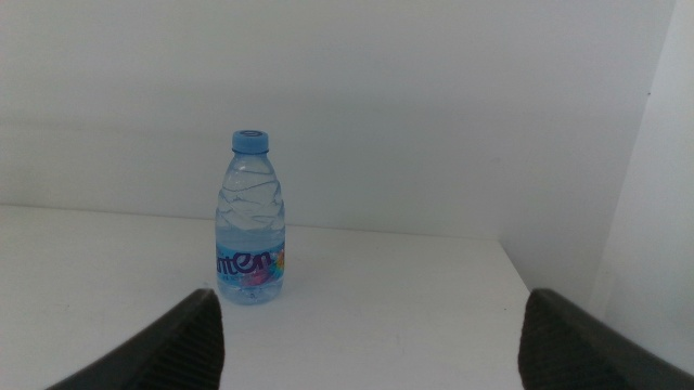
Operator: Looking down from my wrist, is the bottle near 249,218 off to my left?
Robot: yes
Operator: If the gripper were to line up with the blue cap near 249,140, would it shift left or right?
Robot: left
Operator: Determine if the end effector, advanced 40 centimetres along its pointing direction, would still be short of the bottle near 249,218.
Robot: no
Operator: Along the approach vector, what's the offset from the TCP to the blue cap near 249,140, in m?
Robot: 0.320
